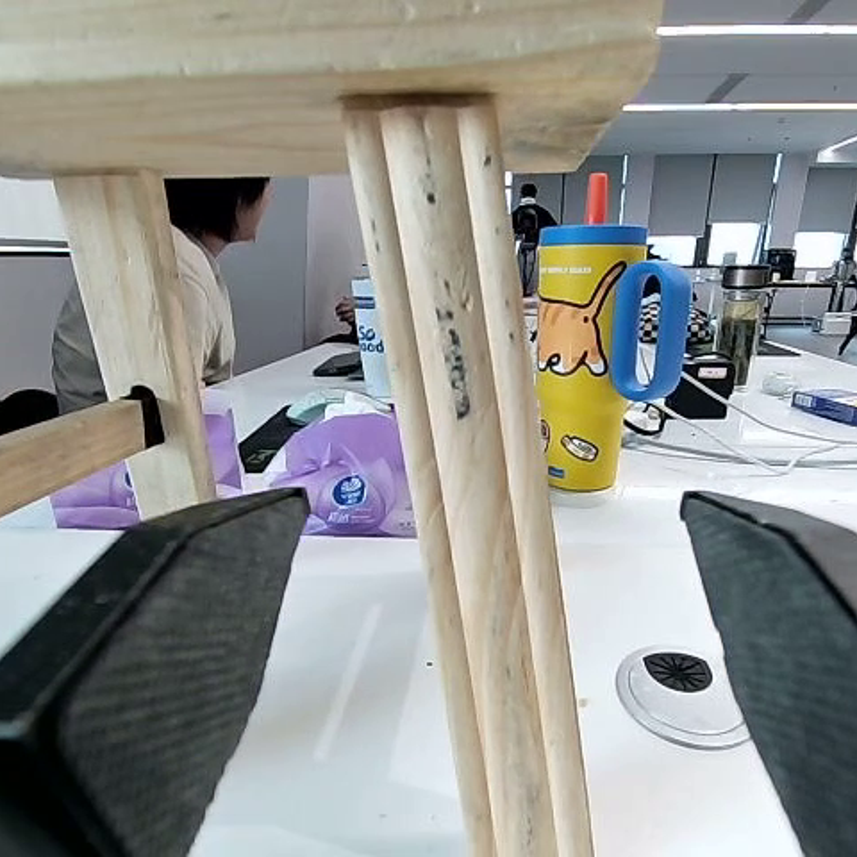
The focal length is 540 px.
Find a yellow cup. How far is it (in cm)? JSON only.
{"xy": [593, 268], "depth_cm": 40.0}
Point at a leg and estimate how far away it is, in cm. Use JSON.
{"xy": [113, 213], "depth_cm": 21.6}
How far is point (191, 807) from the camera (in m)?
0.06
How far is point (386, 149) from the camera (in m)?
0.13
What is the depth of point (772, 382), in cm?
81.6
